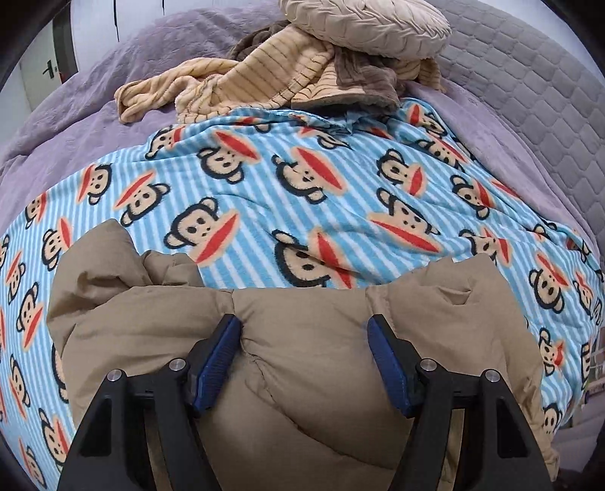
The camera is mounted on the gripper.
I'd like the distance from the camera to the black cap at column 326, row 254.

Black cap not visible.

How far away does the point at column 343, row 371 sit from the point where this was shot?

~0.098 m.

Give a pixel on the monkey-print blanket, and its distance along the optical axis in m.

column 302, row 181, 0.235 m

